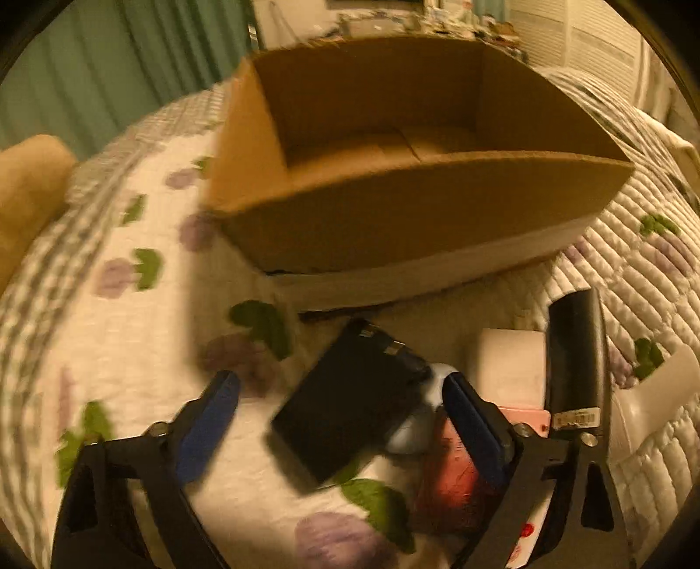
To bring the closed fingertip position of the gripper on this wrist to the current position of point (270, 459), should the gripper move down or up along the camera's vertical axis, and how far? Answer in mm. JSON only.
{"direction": "down", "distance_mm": 41}

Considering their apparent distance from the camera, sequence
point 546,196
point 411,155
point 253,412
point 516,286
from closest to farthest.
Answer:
point 546,196 → point 253,412 → point 516,286 → point 411,155

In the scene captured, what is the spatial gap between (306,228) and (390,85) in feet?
0.69

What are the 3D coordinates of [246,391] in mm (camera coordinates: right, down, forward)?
(-47, 47, 127)

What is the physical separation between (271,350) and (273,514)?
3.51 inches

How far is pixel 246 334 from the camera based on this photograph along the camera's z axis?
15.2 cm

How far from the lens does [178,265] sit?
17.1 cm

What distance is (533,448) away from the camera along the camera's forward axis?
0.182ft

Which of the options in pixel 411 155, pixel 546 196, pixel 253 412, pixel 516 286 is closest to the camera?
pixel 546 196

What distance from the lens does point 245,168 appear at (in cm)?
10.6

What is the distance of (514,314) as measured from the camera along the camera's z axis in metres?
0.15

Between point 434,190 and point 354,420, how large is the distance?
0.280ft

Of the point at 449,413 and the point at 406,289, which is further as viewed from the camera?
the point at 406,289

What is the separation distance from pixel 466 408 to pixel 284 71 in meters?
0.25

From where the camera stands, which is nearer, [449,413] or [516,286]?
[449,413]

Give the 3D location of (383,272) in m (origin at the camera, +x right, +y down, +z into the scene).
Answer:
(0.018, -0.011, 0.111)

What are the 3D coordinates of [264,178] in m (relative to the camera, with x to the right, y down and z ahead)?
(-0.042, -0.067, 0.135)

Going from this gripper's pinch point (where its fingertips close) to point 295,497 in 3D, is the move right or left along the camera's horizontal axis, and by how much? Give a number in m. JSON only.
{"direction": "left", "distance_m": 0.019}

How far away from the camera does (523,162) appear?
2.55 inches

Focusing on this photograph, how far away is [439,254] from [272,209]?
7.0 cm

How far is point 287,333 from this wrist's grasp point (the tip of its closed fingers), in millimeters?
43

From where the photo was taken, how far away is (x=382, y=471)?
0.373 ft

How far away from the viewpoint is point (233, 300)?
0.16 m

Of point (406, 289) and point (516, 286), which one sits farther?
point (516, 286)

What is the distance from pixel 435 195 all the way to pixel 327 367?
7.9cm

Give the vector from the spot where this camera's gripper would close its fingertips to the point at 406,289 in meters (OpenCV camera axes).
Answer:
(0.034, -0.040, 0.001)

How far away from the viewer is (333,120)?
21.0 cm
